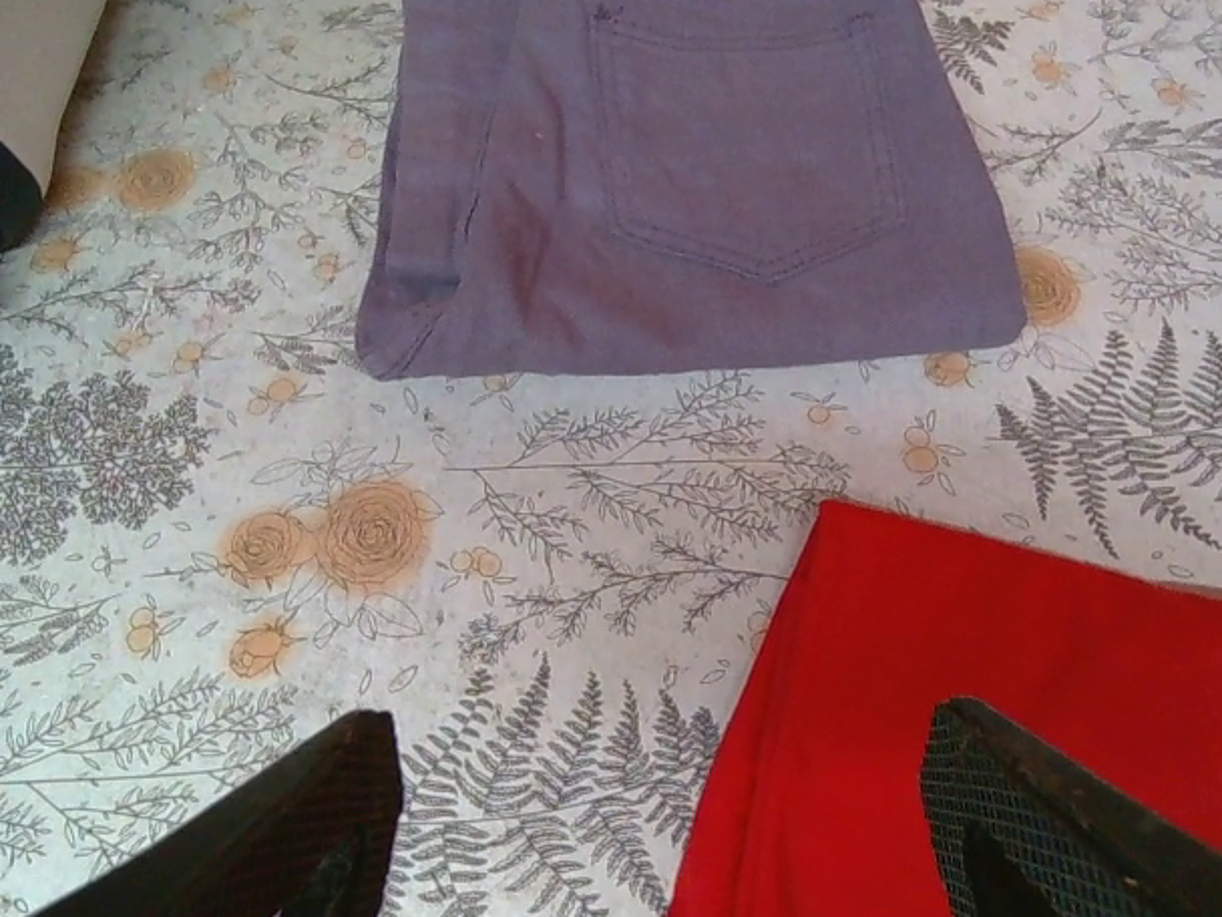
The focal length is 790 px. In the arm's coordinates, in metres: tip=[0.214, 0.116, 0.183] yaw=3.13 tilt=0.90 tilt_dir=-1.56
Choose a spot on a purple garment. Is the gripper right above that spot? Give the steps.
Purple garment: pixel (640, 181)
Going straight down, the gripper lands at: (676, 805)
Error right in the picture ≈ -0.008 m
Error up in the picture ≈ 0.239 m
Picture right, in the arm's axes = (cos(yaw), sin(yaw)) = (cos(3.13), sin(3.13)) = (-1.000, 0.012)
Picture up, in the arm's axes = (-sin(yaw), cos(yaw)) = (-0.012, -1.000)
Move = error right × picture right + error up × picture up = -0.008 × (-1.000, 0.012) + 0.239 × (-0.012, -1.000) = (0.005, -0.239) m
Goal = tip + move = (0.214, 0.116) + (0.005, -0.239) = (0.219, -0.123) m
Distance to move = √(0.005² + (-0.239)²) = 0.239 m
Lined up (within 0.02 m)? 0.239 ≥ 0.02, so no
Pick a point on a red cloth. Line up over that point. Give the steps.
Red cloth: pixel (1154, 684)
Going straight down, the gripper lands at: (676, 805)
Error right in the picture ≈ 0.157 m
Error up in the picture ≈ 0.033 m
Picture right, in the arm's axes = (cos(yaw), sin(yaw)) = (cos(3.13), sin(3.13)) = (-1.000, 0.012)
Picture up, in the arm's axes = (-sin(yaw), cos(yaw)) = (-0.012, -1.000)
Move = error right × picture right + error up × picture up = 0.157 × (-1.000, 0.012) + 0.033 × (-0.012, -1.000) = (-0.157, -0.031) m
Goal = tip + move = (0.214, 0.116) + (-0.157, -0.031) = (0.057, 0.085) m
Distance to move = √((-0.157)² + (-0.031)²) = 0.160 m
Already lined up (within 0.02 m)? 0.160 ≥ 0.02, so no
